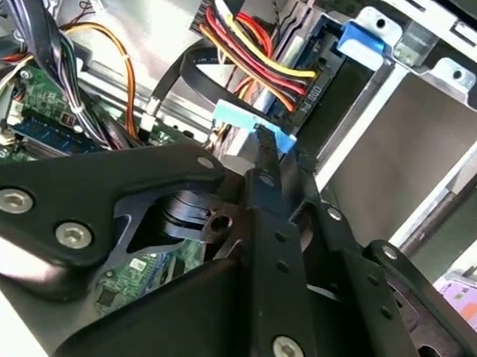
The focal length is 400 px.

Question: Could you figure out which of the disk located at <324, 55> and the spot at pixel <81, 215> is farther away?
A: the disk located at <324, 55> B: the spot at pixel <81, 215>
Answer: A: the disk located at <324, 55>

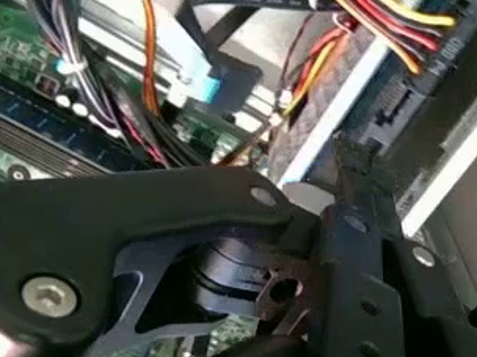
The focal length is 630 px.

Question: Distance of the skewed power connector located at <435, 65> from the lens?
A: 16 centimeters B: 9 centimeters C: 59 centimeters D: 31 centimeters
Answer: A: 16 centimeters

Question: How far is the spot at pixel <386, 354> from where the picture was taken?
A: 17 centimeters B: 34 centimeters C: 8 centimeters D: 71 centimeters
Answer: C: 8 centimeters

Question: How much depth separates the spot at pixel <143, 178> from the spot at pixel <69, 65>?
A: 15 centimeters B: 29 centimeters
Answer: A: 15 centimeters

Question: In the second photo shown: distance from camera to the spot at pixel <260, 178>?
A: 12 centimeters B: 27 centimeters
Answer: A: 12 centimeters

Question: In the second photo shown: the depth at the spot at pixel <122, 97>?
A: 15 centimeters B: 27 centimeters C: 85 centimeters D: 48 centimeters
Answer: B: 27 centimeters

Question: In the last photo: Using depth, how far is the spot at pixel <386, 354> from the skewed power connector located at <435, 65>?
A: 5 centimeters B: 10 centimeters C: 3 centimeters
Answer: B: 10 centimeters

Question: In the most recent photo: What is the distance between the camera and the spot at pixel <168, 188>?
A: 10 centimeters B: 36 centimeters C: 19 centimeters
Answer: A: 10 centimeters

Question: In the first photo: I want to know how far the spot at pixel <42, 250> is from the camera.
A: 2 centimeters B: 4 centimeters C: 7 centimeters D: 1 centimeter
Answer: C: 7 centimeters

